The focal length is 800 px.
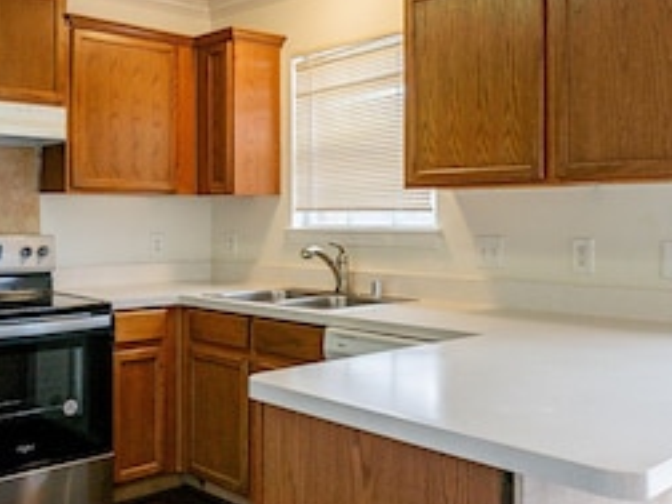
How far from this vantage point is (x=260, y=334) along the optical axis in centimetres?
331

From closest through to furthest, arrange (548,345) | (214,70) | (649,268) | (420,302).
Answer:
(548,345) < (649,268) < (420,302) < (214,70)

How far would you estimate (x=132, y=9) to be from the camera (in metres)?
4.18

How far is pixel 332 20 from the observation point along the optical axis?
3.86 metres

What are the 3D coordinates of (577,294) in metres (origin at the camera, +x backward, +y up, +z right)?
(-2.96, -0.15, 0.86)

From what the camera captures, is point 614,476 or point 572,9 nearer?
point 614,476

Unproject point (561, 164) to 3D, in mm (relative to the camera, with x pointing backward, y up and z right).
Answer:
(-2627, 288, 721)

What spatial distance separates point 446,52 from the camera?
2.92 metres

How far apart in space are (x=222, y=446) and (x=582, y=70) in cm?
213

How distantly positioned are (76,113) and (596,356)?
2.63 meters

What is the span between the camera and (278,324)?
10.6ft

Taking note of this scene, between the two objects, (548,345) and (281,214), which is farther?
(281,214)

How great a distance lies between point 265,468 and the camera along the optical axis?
1714 millimetres

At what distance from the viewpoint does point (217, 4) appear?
4.48 meters

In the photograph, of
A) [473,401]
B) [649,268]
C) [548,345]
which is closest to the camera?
[473,401]

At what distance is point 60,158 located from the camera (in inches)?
146

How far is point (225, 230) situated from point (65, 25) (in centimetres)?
146

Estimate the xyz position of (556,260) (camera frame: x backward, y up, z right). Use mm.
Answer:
(-3058, -24, 815)

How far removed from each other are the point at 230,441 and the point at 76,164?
1.46 m

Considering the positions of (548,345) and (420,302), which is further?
(420,302)

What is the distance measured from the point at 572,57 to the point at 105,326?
82.8 inches

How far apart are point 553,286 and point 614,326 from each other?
0.43 metres

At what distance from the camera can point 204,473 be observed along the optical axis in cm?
363
